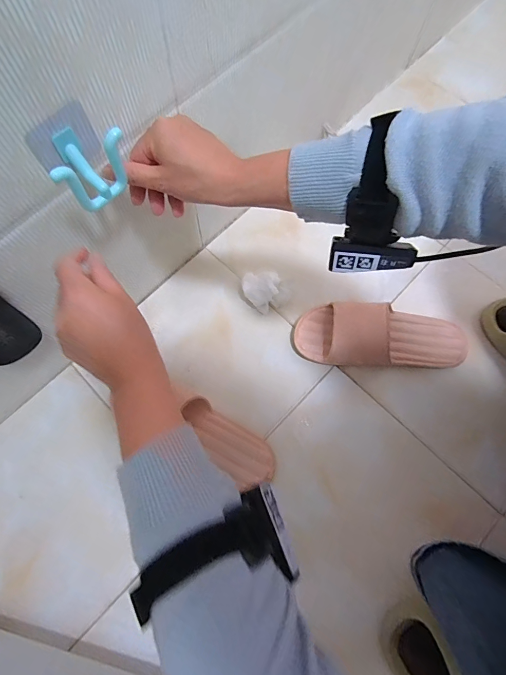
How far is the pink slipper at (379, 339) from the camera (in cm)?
53.2
